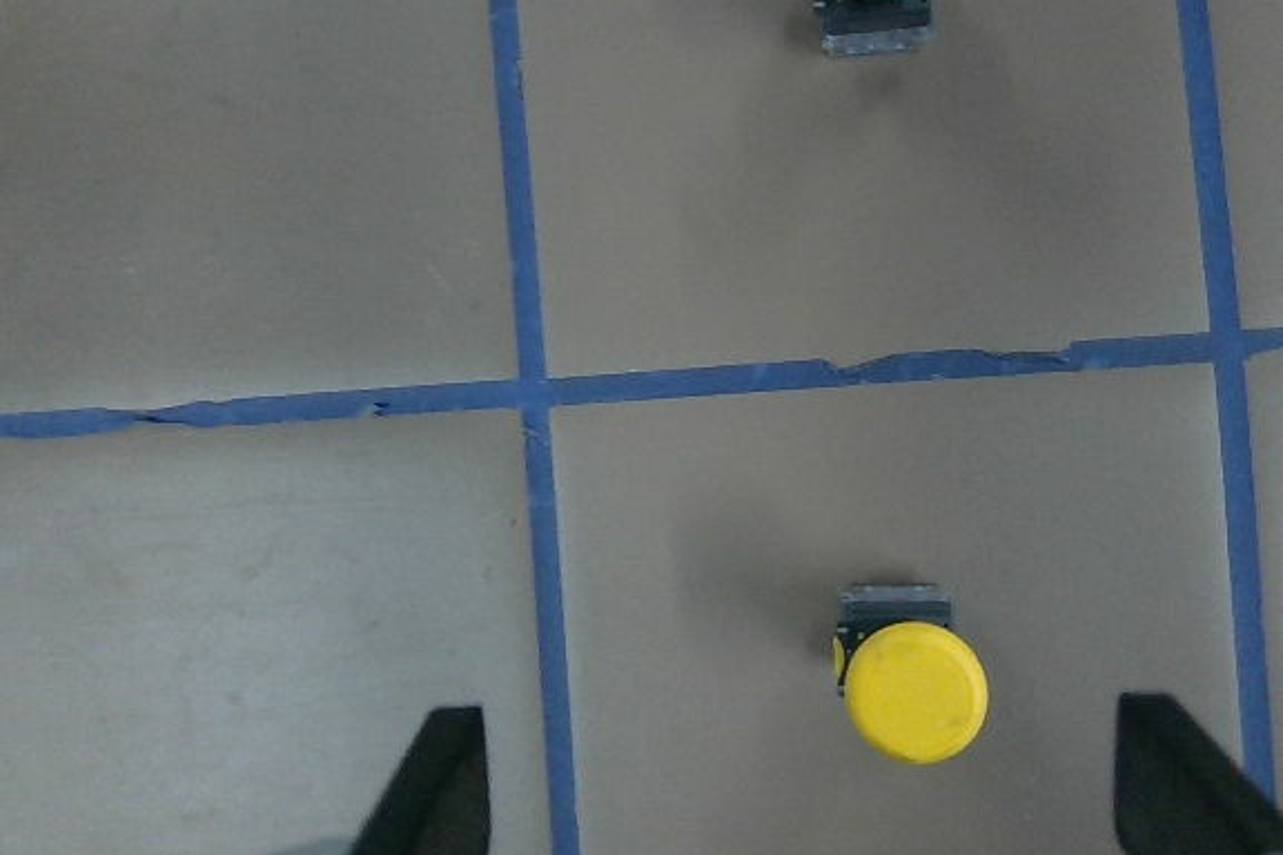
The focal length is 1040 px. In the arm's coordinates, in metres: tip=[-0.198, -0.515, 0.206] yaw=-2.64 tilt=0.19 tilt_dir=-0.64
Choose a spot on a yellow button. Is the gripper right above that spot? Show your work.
Yellow button: pixel (918, 689)
Where the gripper would land: (802, 551)
Error right in the picture ≈ 0.032 m
Error up in the picture ≈ -0.028 m
Picture right, in the arm's axes = (cos(yaw), sin(yaw)) = (cos(-2.64), sin(-2.64)) = (-0.877, -0.481)
Picture up, in the arm's axes = (-sin(yaw), cos(yaw)) = (0.481, -0.877)
Move = error right × picture right + error up × picture up = 0.032 × (-0.877, -0.481) + (-0.028) × (0.481, -0.877) = (-0.042, 0.009) m
Goal = tip + move = (-0.198, -0.515) + (-0.042, 0.009) = (-0.240, -0.506) m
Distance to move = √((-0.042)² + 0.009²) = 0.043 m
Lined up (within 0.02 m)? 0.043 ≥ 0.02, so no
